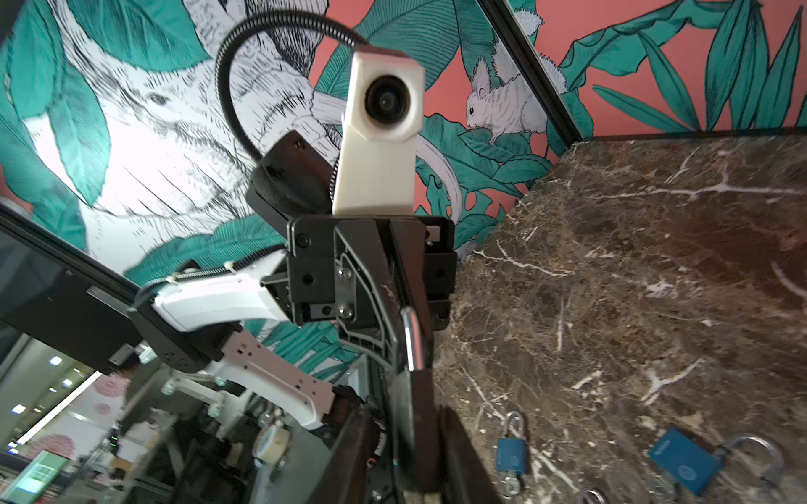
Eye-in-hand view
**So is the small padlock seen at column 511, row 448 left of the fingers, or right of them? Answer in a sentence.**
To line up with the small padlock seen at column 511, row 448, the gripper must shift right.

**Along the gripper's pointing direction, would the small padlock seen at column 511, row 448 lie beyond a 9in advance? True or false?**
false

